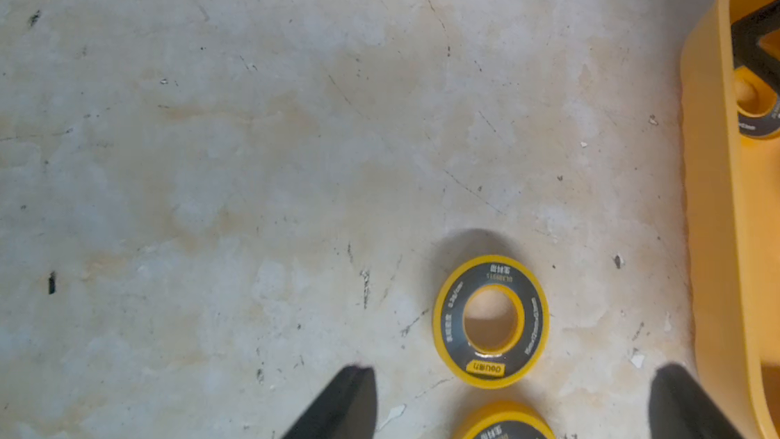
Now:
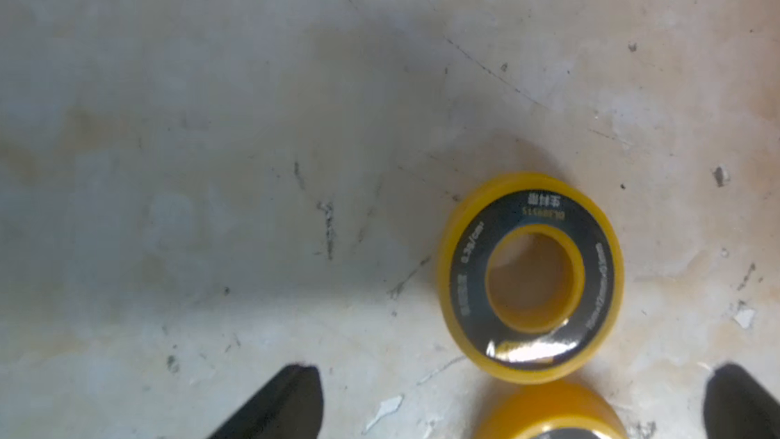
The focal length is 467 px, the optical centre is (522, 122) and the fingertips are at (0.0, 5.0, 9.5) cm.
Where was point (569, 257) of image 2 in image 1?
[515, 307]
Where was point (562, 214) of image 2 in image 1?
[511, 278]
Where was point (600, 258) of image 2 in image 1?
[534, 307]
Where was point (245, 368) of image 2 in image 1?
[305, 380]
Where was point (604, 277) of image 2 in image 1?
[536, 319]
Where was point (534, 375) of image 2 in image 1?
[492, 383]
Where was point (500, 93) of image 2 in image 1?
[477, 205]
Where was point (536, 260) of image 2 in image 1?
[494, 307]
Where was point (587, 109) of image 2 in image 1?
[531, 216]
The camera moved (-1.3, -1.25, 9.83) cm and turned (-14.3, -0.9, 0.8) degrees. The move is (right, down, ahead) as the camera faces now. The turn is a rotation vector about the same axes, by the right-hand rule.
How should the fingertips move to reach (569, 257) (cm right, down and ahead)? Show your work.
Match in image 1: (515, 307)
Lens distortion: small, but non-square pixels can throw off triangulation
Estimated depth ≈ 13.8 cm
Right of the camera ≈ 1.4 cm
Down from the camera ≈ 3.7 cm
Offset = (right, down, depth) − fingertips = (1.4, 3.7, 13.8) − (0.0, 5.0, 9.5) = (1.4, -1.3, 4.3) cm
Between the fingers? no
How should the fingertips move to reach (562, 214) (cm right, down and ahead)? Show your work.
Match in image 1: (511, 278)
Lens distortion: small, but non-square pixels can throw off triangulation
Estimated depth ≈ 13.6 cm
Right of the camera ≈ 1.2 cm
Down from the camera ≈ 2.5 cm
Offset = (right, down, depth) − fingertips = (1.2, 2.5, 13.6) − (0.0, 5.0, 9.5) = (1.2, -2.5, 4.1) cm
Between the fingers? no
